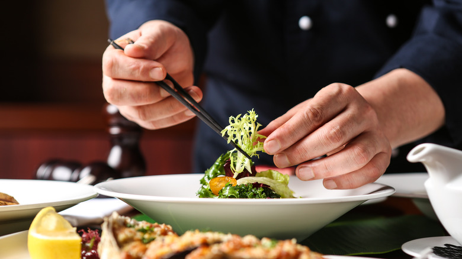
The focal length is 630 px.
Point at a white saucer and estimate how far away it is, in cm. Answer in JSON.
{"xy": [426, 244], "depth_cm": 52.5}
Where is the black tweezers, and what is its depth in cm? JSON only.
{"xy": [191, 104], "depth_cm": 67.9}
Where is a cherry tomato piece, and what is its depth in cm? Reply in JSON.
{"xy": [221, 183], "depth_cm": 61.9}
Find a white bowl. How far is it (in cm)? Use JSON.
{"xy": [239, 211], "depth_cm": 50.7}
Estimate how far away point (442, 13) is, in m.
0.850
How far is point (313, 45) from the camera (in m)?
1.002
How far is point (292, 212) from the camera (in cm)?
51.3
